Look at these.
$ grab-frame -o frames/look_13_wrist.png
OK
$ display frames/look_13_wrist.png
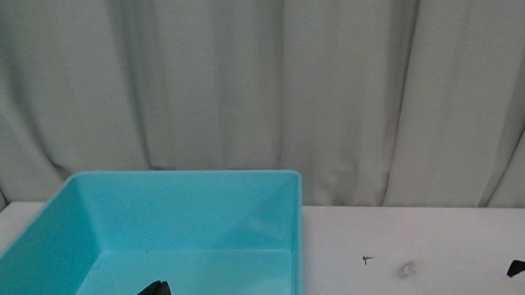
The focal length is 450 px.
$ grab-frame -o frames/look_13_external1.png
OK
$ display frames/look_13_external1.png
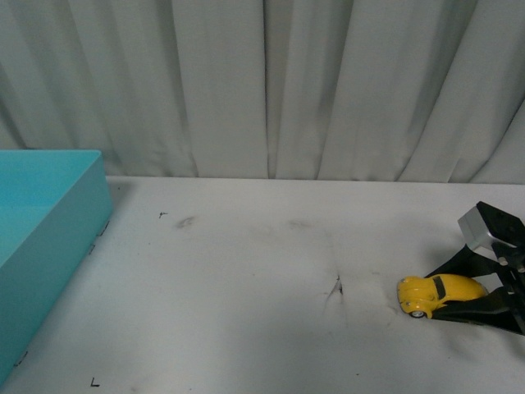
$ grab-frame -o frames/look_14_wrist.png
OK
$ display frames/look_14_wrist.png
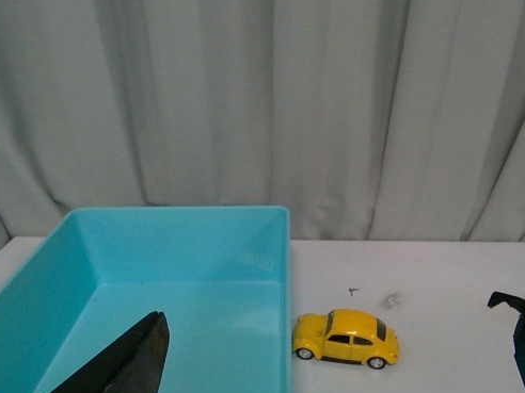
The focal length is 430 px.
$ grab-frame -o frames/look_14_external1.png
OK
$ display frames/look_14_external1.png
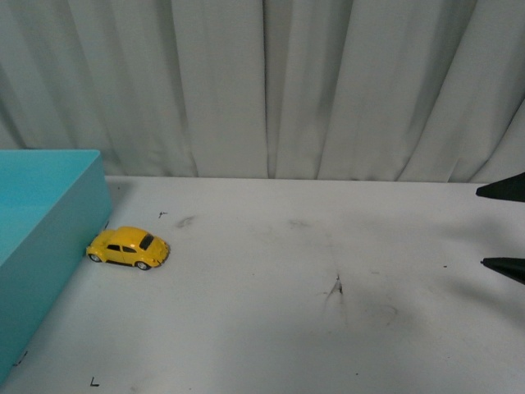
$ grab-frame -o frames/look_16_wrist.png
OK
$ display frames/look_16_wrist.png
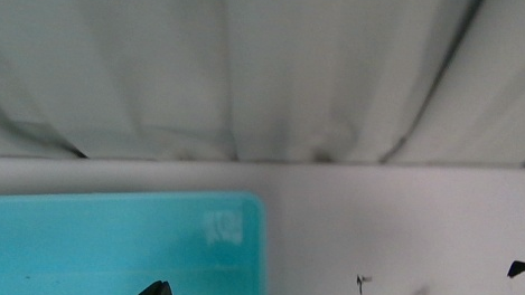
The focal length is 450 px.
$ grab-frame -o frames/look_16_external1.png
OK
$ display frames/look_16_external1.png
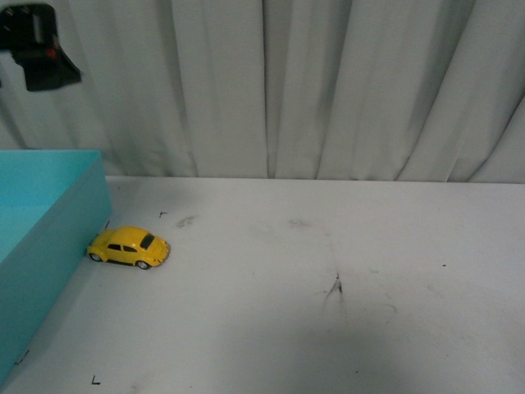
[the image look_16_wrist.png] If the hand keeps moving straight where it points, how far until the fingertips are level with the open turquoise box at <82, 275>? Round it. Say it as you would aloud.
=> eighteen centimetres
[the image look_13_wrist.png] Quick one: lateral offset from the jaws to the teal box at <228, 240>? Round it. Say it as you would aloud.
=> ten centimetres to the left
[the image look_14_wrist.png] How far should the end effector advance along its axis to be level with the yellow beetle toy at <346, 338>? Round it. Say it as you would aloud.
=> twenty-two centimetres
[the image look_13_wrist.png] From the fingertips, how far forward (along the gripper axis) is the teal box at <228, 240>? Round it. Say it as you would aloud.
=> thirty-four centimetres
